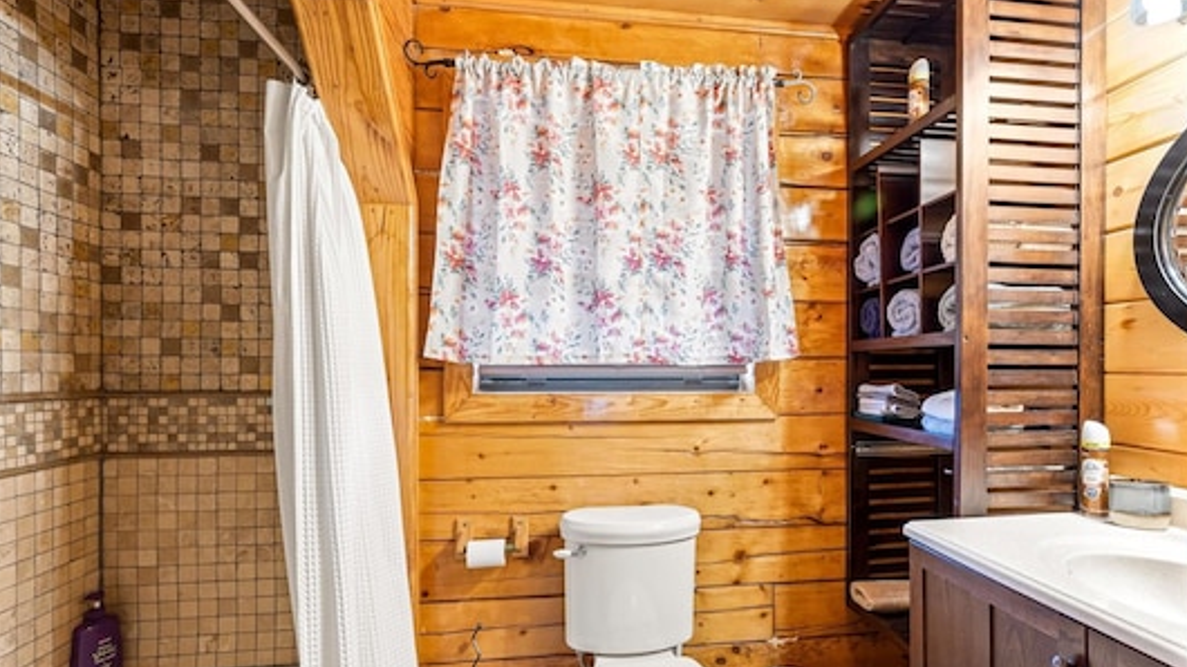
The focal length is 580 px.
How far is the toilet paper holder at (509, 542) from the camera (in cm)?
178.4
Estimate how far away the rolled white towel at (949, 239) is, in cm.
154.5
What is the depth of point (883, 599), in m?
1.782
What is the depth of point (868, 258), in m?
1.899
